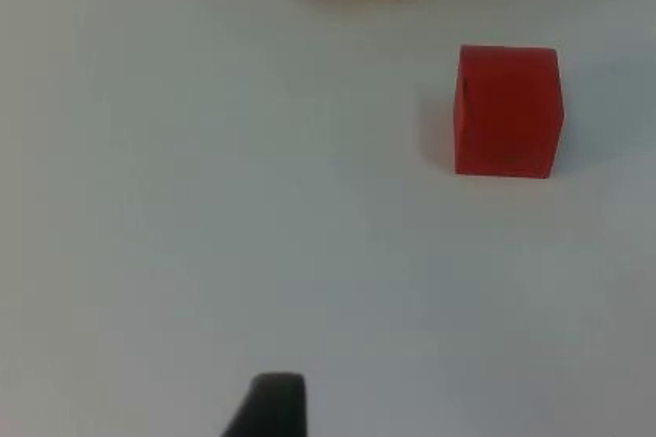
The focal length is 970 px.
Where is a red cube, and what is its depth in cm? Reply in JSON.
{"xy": [507, 113], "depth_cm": 47.3}
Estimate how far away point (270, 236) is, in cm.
48.4
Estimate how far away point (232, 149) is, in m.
0.522
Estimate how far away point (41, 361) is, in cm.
44.0
